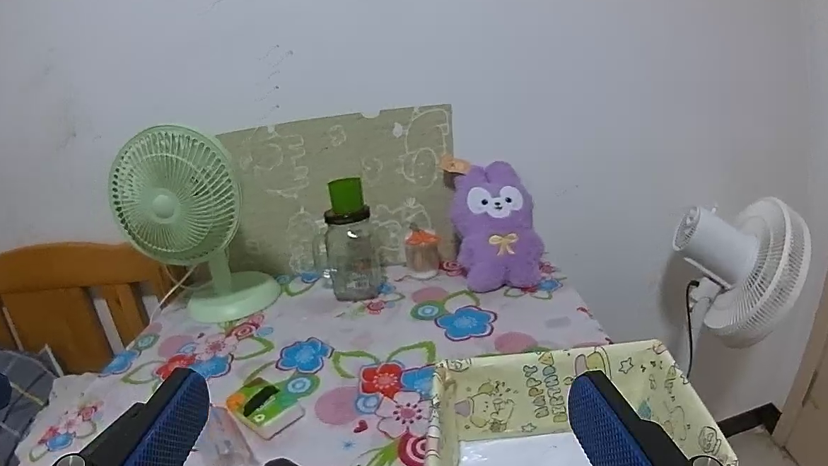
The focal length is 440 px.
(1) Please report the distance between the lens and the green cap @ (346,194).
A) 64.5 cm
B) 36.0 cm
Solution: A)
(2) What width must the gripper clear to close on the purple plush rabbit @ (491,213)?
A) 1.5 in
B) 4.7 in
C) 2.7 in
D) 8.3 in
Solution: B)
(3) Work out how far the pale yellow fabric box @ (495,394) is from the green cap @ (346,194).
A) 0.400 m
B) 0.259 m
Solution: A)
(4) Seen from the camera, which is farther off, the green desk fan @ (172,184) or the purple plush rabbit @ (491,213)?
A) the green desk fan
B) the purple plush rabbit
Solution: B)
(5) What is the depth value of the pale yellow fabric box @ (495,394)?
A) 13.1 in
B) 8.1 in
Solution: A)
